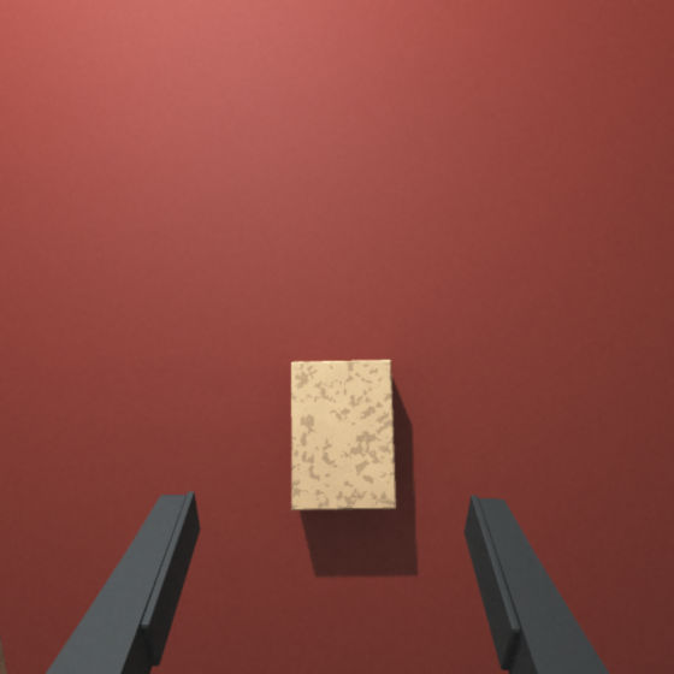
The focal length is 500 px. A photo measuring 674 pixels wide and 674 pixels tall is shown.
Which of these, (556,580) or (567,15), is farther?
(567,15)

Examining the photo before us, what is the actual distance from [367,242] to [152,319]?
133 millimetres

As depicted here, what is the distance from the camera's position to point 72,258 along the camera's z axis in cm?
29.9

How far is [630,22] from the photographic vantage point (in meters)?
0.312

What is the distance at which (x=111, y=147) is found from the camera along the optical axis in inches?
12.14

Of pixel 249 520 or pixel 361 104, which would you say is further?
pixel 361 104

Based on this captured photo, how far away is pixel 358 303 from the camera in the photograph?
0.292m

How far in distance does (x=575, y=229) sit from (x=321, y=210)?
0.490ft

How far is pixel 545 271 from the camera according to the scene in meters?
0.292

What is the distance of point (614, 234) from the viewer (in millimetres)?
294

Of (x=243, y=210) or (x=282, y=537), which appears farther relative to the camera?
(x=243, y=210)

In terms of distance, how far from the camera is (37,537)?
278 millimetres

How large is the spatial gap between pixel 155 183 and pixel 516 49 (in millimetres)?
236

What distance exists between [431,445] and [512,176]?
0.544 feet

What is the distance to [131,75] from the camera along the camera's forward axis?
315 millimetres

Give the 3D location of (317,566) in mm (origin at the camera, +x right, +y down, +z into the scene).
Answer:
(-11, 124, 272)

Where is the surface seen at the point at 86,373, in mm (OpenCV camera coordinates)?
(-144, 21, 290)

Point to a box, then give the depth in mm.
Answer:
(342,436), 256 mm
